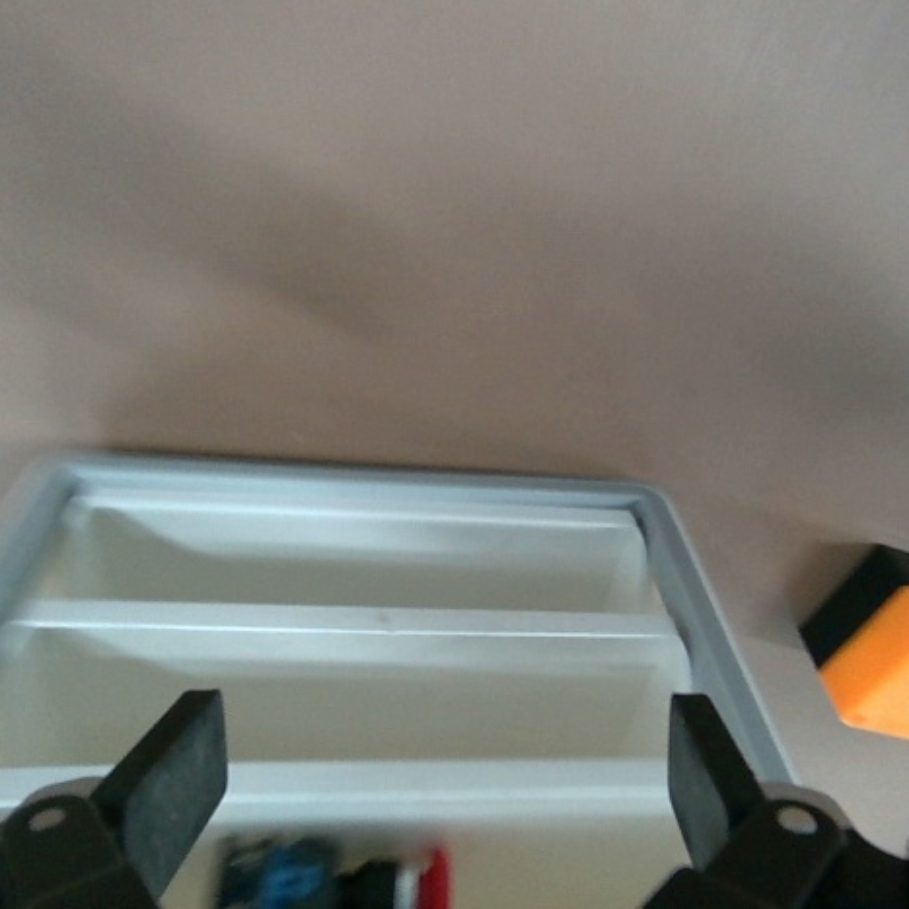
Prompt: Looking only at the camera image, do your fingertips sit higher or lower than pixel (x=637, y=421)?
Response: lower

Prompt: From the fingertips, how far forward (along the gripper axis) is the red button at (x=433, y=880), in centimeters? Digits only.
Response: 8.7

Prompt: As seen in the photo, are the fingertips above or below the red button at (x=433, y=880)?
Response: above

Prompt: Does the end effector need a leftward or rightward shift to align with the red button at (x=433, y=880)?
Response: left

